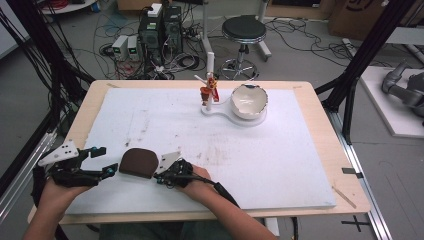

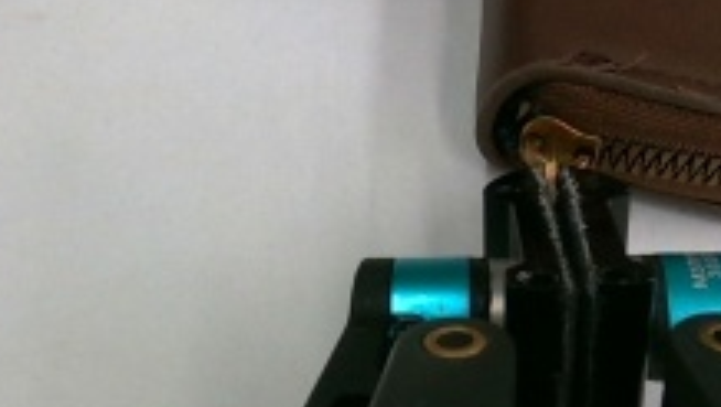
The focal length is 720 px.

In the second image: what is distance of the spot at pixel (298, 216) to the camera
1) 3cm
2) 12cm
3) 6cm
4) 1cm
2

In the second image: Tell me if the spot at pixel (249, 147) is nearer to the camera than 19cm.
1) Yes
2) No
1

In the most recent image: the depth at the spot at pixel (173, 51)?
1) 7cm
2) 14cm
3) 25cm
2

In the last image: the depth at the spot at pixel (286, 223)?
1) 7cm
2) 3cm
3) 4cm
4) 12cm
4

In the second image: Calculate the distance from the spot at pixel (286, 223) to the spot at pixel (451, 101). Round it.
4cm

